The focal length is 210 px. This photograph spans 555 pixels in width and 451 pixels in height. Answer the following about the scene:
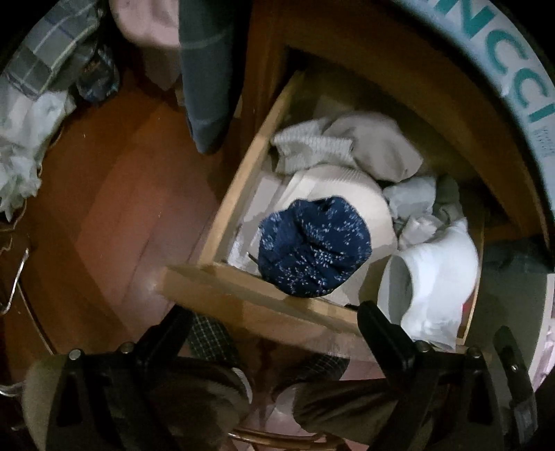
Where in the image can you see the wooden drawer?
(229, 194)

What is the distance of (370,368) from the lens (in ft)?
1.617

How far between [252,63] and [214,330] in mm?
453

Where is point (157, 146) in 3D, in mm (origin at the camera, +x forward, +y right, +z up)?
(471, -311, 246)

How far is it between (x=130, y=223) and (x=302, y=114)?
1.487 feet

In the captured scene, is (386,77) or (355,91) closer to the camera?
(386,77)

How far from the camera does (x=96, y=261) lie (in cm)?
41.3

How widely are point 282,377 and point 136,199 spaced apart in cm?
57.8

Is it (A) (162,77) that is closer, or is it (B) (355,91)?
(B) (355,91)

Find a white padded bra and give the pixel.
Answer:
(433, 274)

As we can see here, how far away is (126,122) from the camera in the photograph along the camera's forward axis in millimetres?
467

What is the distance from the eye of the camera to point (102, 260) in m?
0.416

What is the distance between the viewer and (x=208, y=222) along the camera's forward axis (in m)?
0.470

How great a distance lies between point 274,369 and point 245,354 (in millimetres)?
83

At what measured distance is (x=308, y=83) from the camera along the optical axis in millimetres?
219

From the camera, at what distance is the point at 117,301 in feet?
1.350

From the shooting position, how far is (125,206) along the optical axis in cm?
44.2

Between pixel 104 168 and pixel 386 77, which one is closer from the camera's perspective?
pixel 386 77

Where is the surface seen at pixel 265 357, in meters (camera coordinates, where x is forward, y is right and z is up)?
(0.456, -0.019, -0.283)

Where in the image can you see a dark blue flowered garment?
(314, 246)
